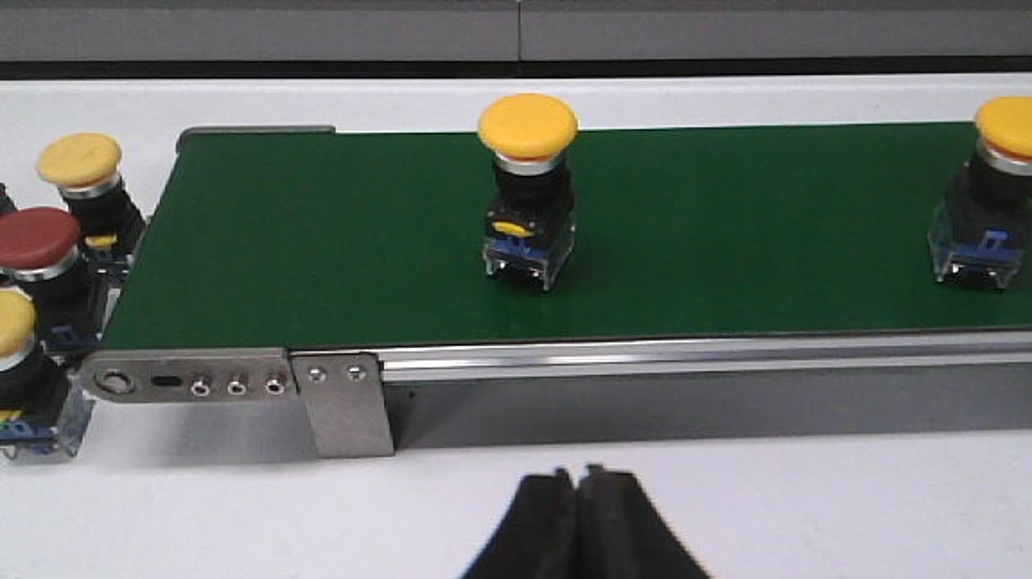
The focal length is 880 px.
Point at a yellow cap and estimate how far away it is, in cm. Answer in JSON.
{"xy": [521, 126], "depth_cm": 33.5}
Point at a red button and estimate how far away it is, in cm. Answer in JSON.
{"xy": [38, 235], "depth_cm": 38.3}
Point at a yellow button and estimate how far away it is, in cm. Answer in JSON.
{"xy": [81, 158], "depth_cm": 42.4}
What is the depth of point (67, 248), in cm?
38.5
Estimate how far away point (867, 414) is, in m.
0.422
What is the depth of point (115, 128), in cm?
56.3
